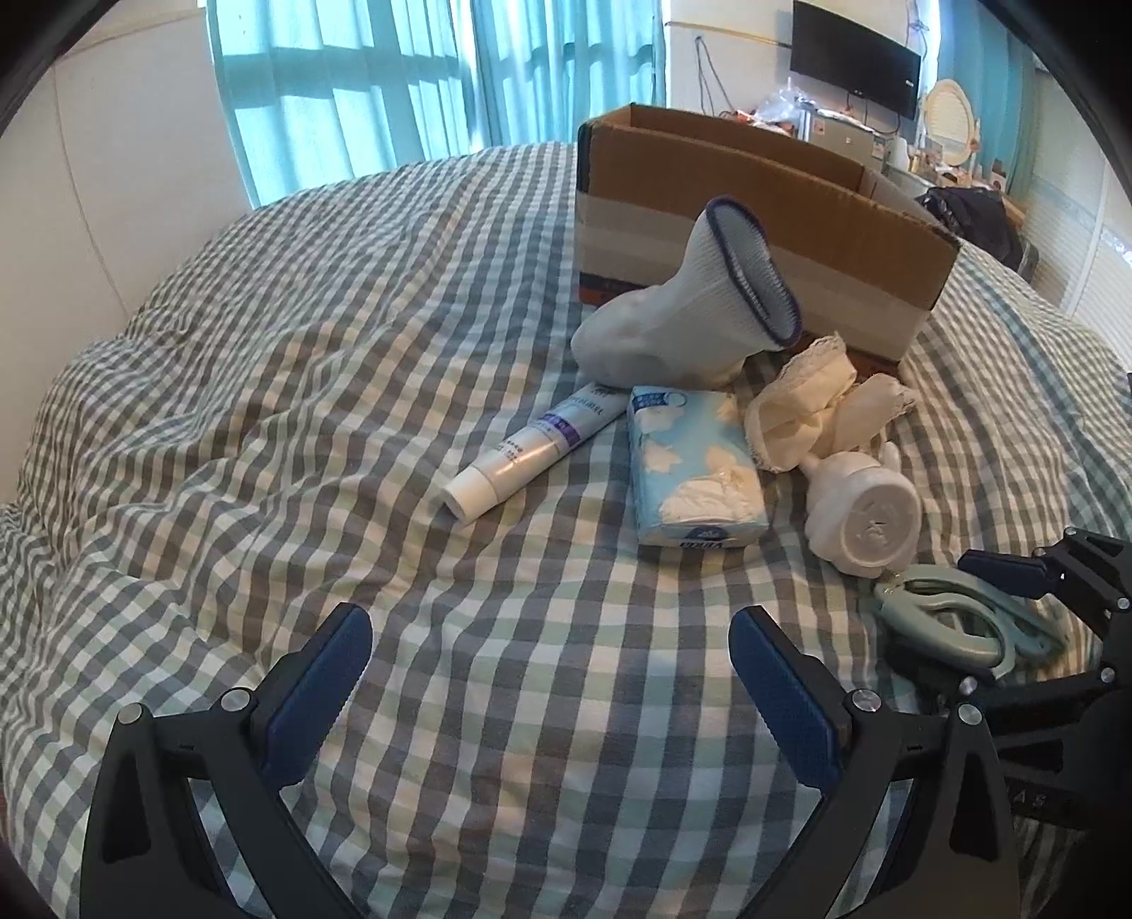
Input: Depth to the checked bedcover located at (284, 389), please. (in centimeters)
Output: Around 23.4 cm.
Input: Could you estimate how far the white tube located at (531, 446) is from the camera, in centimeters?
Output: Around 19.2 cm.
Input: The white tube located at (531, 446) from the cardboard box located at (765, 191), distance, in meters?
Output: Around 0.171 m.
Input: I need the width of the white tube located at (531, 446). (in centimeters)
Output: Around 2.2 cm.
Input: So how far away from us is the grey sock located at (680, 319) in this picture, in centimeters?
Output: Around 16.9 cm.
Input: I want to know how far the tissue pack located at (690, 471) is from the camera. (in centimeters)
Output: Around 16.6 cm.
